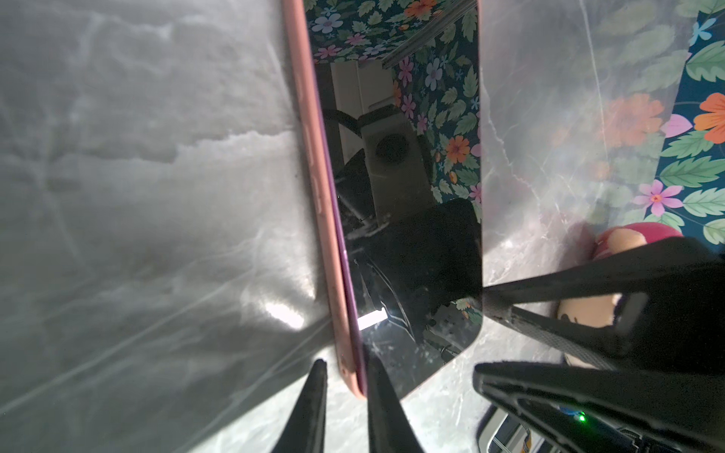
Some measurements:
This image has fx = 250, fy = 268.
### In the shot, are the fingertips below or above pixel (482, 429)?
Above

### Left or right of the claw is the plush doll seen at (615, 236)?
Right

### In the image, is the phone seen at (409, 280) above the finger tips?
Yes

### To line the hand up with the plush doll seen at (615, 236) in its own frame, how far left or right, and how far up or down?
Right 276mm, down 34mm

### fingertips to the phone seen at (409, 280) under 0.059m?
Yes

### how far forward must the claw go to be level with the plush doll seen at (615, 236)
162mm

